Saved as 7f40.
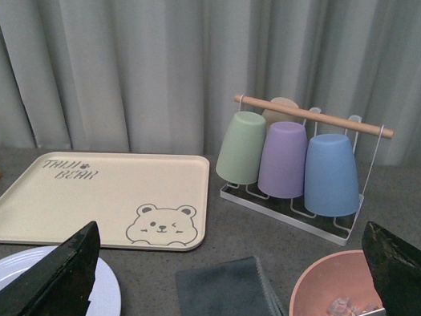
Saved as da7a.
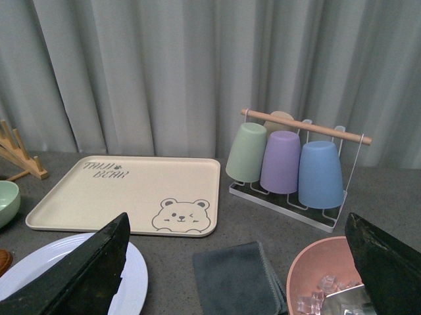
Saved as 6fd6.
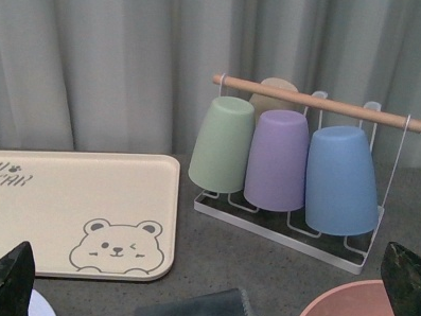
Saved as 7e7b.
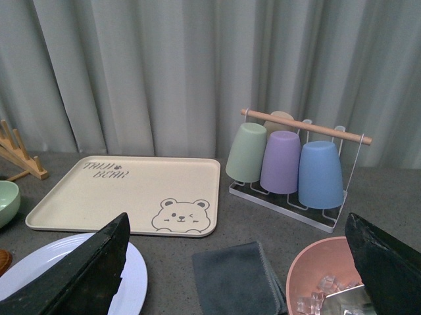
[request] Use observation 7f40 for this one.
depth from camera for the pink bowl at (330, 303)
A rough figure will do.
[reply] 37 cm
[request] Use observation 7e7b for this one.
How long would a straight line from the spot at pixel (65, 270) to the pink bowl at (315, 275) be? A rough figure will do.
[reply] 37 cm
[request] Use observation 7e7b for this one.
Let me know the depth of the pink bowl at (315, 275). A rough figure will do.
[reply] 36 cm
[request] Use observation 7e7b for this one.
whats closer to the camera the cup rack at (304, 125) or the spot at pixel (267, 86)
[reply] the cup rack at (304, 125)
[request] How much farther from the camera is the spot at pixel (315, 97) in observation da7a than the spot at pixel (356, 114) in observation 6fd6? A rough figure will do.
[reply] 17 cm
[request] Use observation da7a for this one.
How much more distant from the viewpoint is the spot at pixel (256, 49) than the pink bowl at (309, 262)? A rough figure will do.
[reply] 25 cm
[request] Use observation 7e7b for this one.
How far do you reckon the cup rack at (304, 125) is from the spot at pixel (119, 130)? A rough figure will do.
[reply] 48 cm
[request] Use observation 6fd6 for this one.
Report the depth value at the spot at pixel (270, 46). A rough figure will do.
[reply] 68 cm
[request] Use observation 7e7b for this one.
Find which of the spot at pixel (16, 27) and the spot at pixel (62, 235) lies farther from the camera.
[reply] the spot at pixel (16, 27)
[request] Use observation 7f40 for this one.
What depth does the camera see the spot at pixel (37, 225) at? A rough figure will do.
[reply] 53 cm
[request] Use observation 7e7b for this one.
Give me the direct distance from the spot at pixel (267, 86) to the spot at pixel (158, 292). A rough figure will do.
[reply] 53 cm
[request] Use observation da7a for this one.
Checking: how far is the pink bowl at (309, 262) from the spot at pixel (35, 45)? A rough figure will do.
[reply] 74 cm
